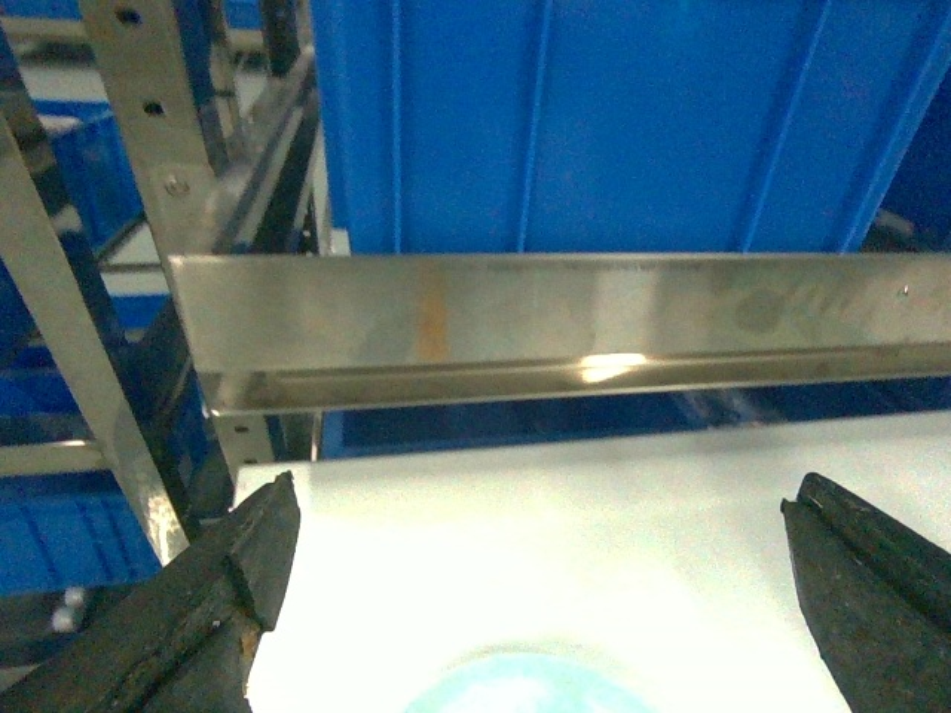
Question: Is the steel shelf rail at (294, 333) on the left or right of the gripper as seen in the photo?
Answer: left

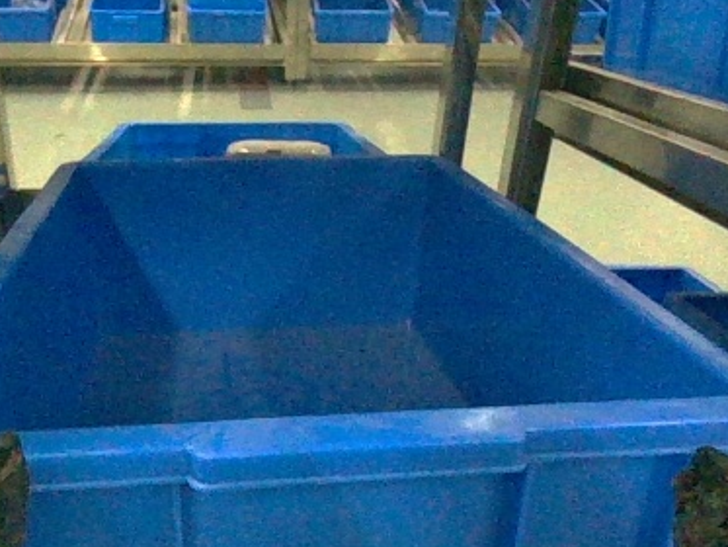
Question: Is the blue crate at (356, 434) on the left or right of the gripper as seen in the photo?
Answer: right

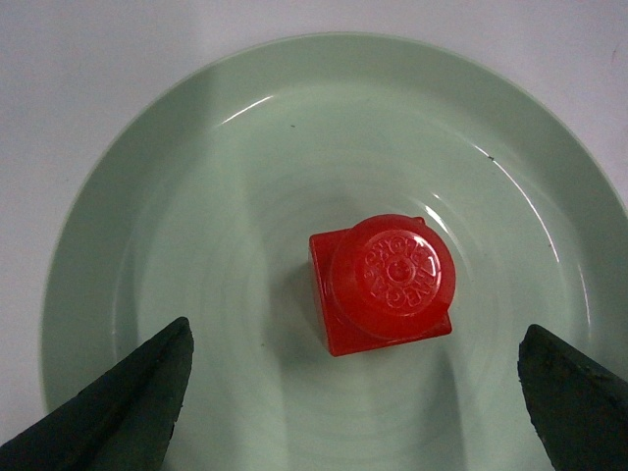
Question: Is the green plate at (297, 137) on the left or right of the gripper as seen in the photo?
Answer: left

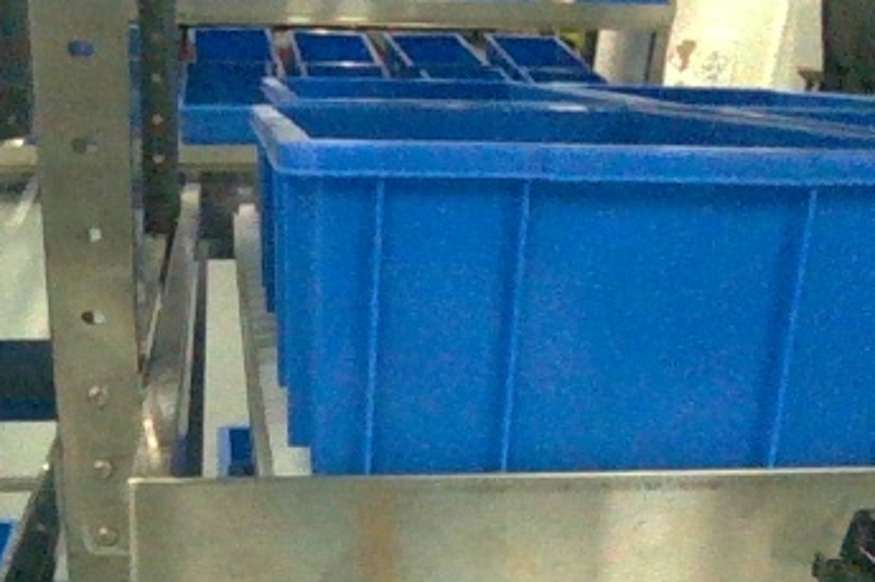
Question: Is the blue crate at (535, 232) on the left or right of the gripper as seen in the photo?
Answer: right

